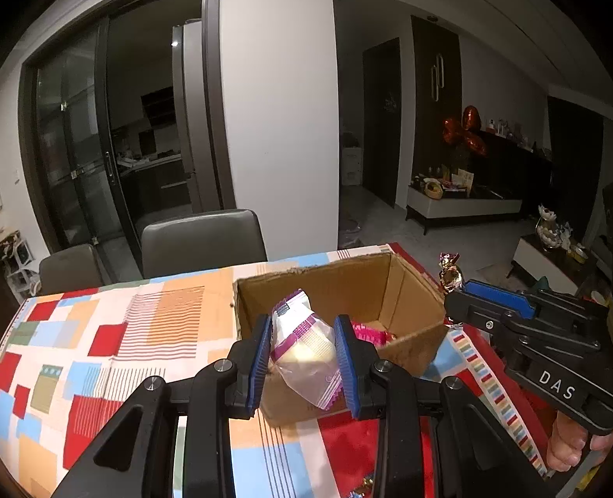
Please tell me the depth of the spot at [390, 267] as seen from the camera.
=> roughly 0.348 m
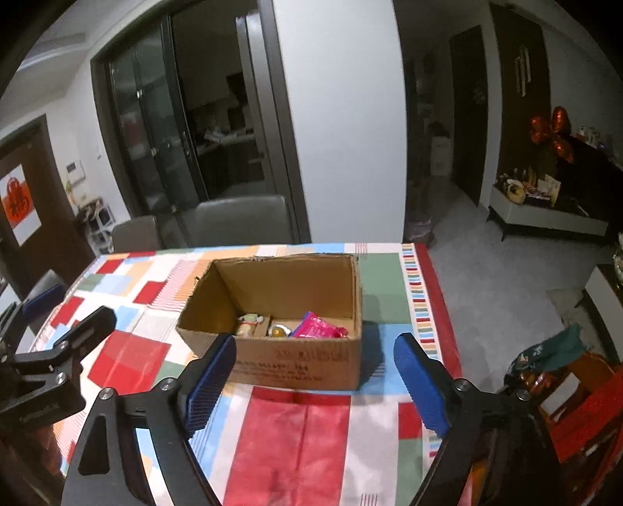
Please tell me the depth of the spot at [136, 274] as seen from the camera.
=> roughly 0.664 m
